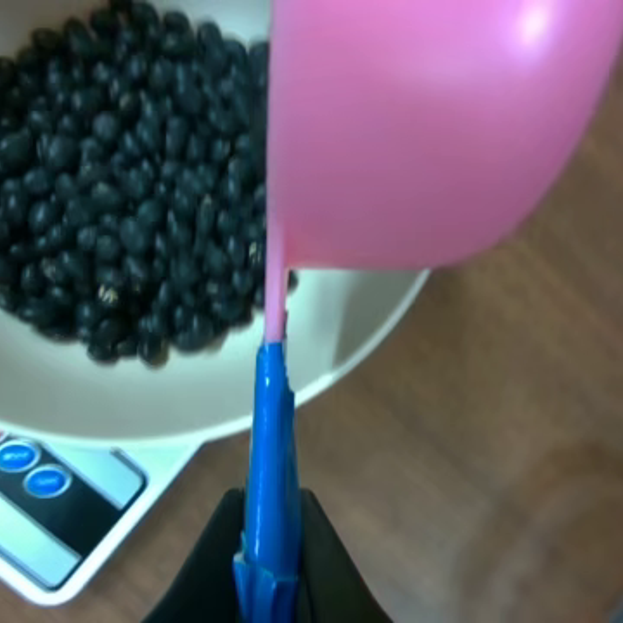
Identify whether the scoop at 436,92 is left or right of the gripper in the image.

Right.

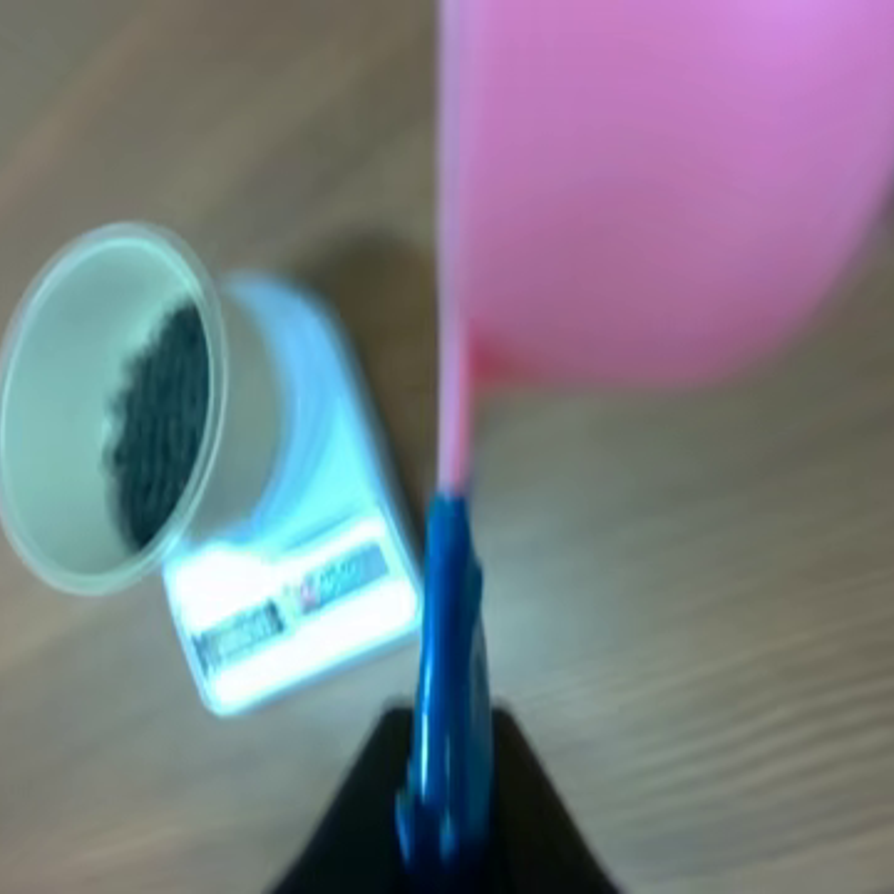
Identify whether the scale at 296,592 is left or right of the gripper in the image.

Left.

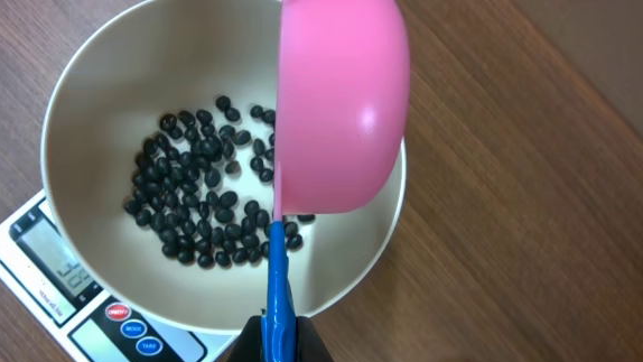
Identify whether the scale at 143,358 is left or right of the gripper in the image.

Left.

